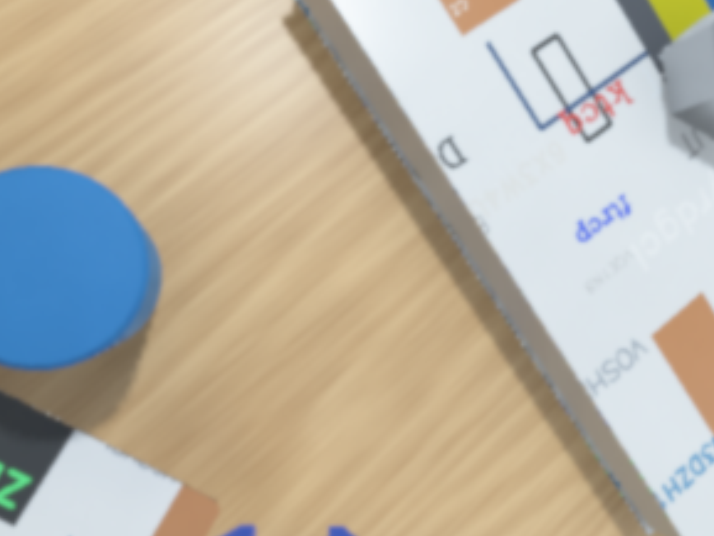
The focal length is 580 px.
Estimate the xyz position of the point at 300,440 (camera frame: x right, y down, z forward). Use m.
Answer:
(-0.016, 0.048, 0.157)

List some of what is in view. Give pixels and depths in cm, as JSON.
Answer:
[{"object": "book", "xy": [589, 169], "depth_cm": 16.3}, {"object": "cylinder", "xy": [40, 268], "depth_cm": 10.6}]

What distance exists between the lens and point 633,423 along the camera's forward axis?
0.163 meters

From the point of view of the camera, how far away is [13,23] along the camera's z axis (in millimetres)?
144

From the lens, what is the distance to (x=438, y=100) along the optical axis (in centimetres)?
15.3

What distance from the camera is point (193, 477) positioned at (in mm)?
149

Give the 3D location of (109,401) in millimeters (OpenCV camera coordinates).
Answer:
(-63, 34, 145)

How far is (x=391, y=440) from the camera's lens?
16.4 cm

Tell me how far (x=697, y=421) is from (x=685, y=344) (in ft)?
0.073

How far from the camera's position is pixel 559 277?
0.522 ft

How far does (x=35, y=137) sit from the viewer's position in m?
0.144

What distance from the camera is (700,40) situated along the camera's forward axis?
159mm
